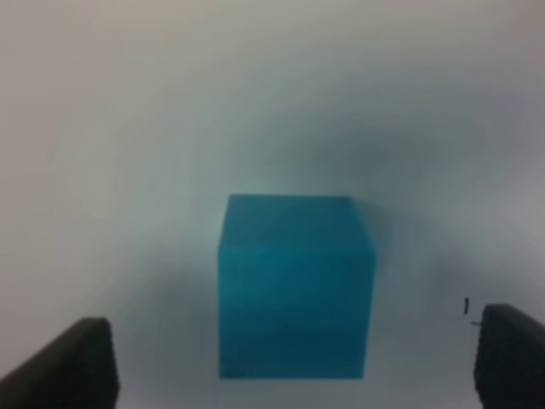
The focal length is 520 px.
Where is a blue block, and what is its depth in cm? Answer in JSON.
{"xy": [295, 256], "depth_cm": 12.8}
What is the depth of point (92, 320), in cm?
11.3
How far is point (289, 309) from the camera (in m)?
0.132
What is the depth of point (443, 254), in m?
0.175
